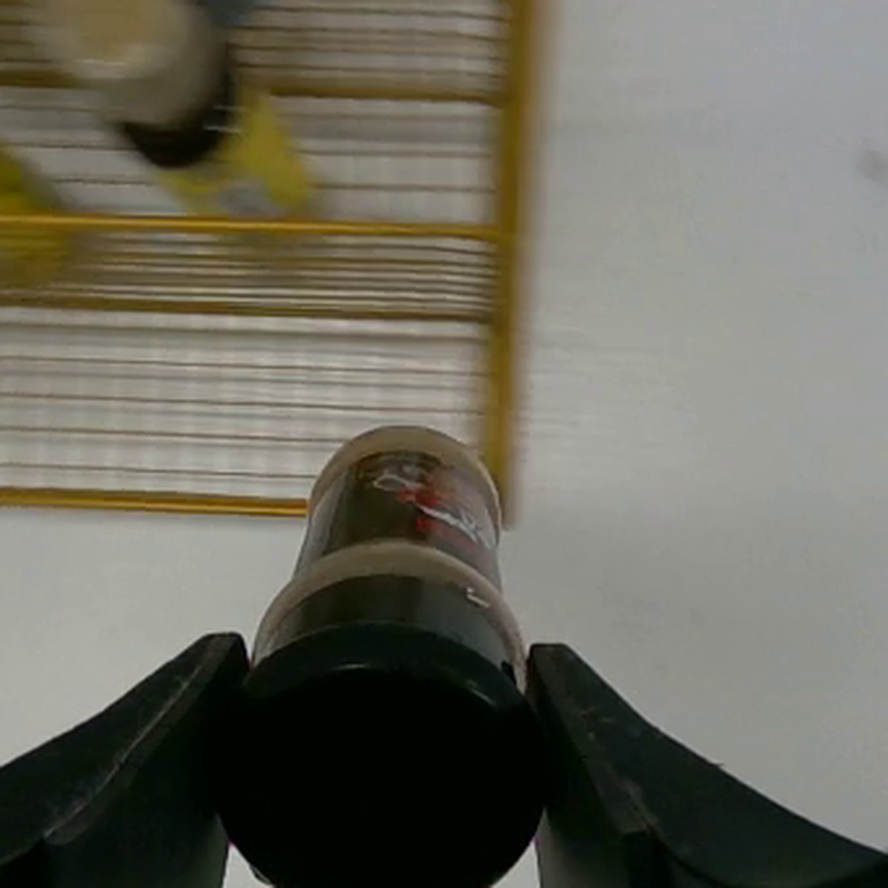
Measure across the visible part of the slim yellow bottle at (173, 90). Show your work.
True size ≈ 3.4 cm
Edge pixels: (119, 133), (229, 46)
Size in pixels = √((229 − 119)² + (133 − 46)²) = 140 px
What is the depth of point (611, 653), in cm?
40.2
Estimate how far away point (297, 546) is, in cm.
40.4
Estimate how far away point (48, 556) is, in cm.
40.7
